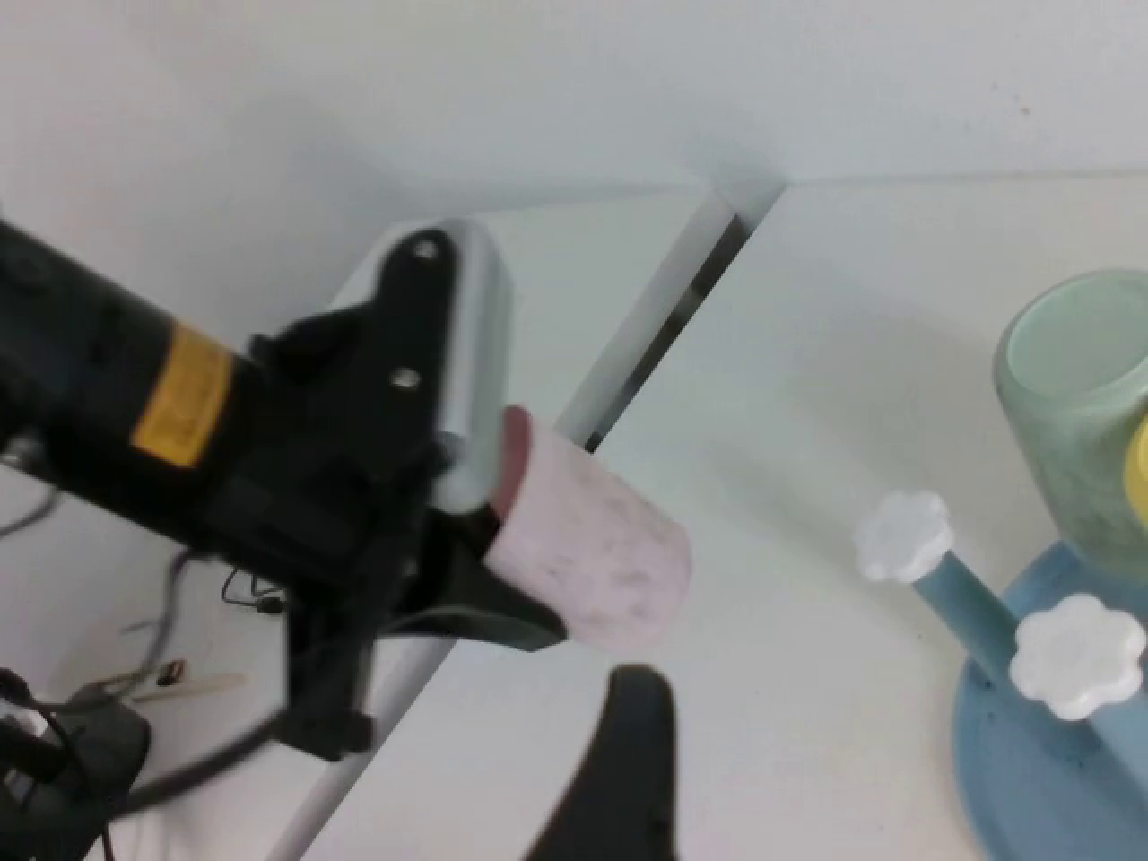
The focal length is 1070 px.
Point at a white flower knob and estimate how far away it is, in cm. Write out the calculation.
Position in the image: (1082, 646)
Edges: (1055, 607), (1101, 704)
Size in pixels = sqrt((1101 - 1055)^2 + (704 - 607)^2) = 107 px
Physical size ≈ 2.8 cm
Depth = focal length * physical size / size in pixels = 1070 * 2.8 / 107 = 28.0 cm
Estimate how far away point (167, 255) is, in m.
1.186
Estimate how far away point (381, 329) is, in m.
0.270
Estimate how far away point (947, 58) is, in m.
0.597
